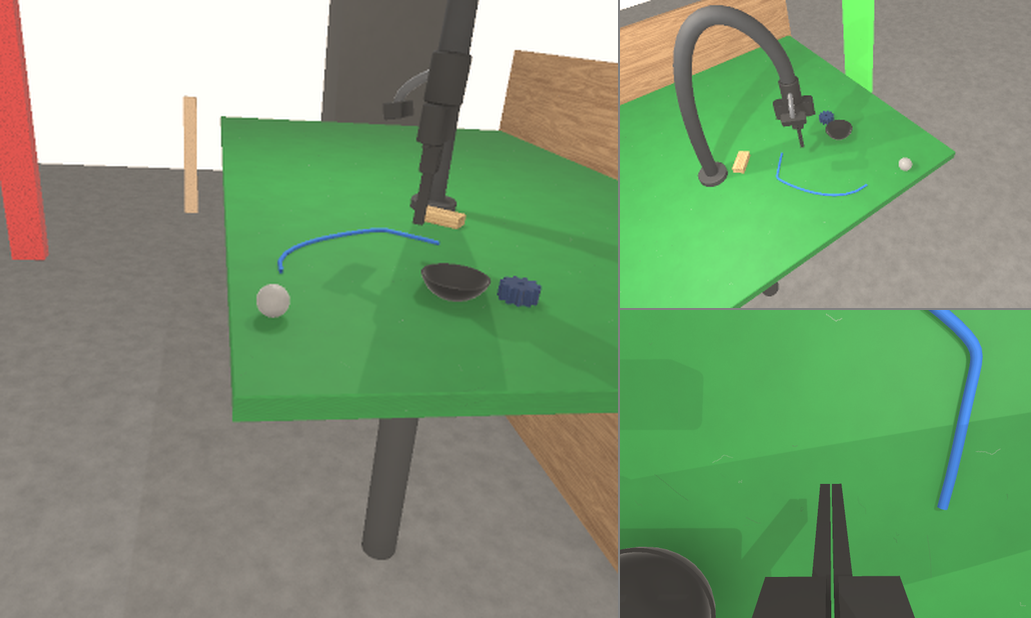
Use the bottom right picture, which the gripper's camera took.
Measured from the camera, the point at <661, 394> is 20 centimeters away.
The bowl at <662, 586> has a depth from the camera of 23 centimeters.
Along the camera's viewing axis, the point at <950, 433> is 20 centimeters out.
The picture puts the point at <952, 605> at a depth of 23 centimeters.
